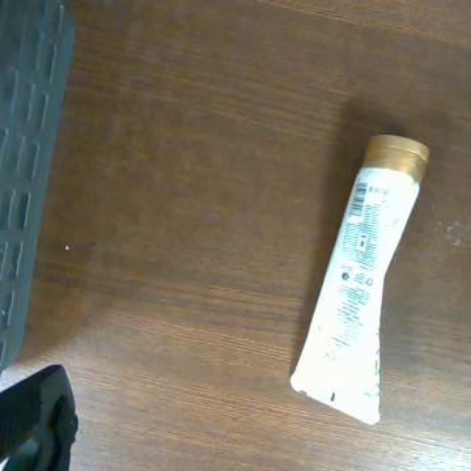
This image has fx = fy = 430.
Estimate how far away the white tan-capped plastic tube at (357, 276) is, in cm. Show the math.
True size ≈ 21.1 cm
Edges: (333, 407), (384, 136)
Size in pixels = √((384 − 333)² + (407 − 136)²) = 276 px
Depth = focal length × true size ÷ size in pixels = 430 × 21.1 ÷ 276 = 32.9 cm
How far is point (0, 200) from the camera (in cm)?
27.5
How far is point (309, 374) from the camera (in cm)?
33.8
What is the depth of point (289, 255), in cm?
35.6
